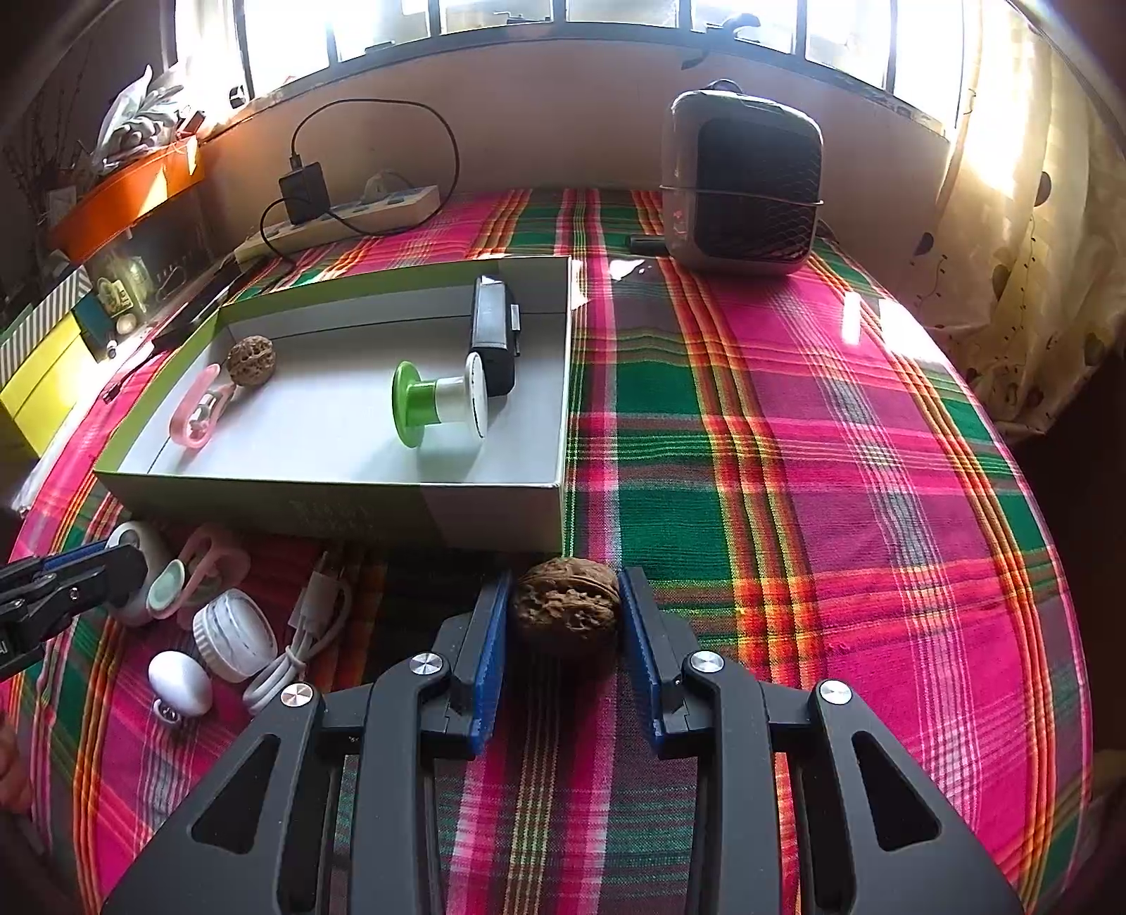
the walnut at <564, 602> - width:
0.027 m.
